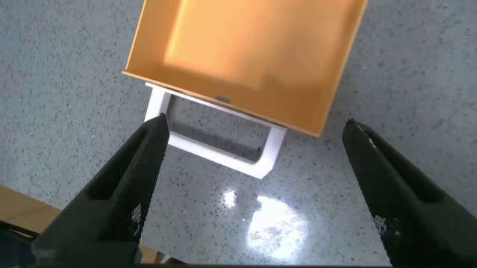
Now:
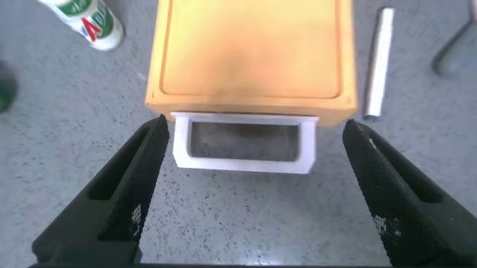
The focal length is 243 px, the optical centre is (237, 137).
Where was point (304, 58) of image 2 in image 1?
out of view
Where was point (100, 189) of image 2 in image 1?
on the gripper
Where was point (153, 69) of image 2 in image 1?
out of view
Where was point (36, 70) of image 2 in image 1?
out of view
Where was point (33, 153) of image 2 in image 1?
out of view
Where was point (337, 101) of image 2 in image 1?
out of view
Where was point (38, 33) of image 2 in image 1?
out of view
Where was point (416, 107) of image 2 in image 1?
out of view
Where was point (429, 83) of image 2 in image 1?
out of view
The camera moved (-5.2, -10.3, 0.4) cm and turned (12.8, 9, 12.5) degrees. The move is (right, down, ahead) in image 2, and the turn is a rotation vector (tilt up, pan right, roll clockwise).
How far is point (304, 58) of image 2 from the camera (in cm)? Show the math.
In image 1: out of view, so can't triangulate
Depth ≈ 22.8 cm
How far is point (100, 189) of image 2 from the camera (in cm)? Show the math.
In image 1: it moves with the camera, so can't triangulate
Depth ≈ 8.1 cm
